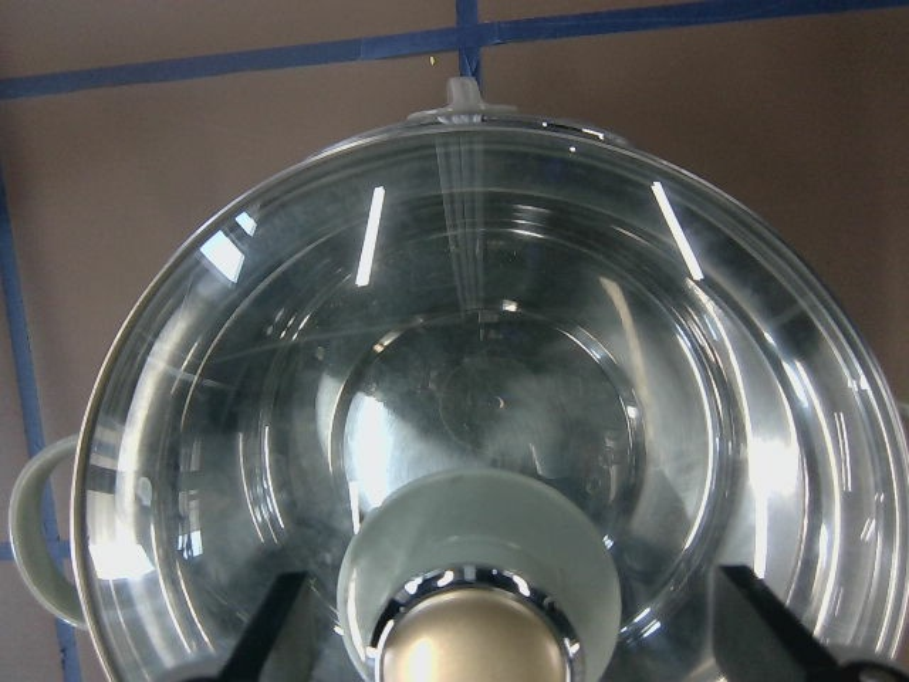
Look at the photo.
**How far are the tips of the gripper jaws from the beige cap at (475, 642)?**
3.1 cm

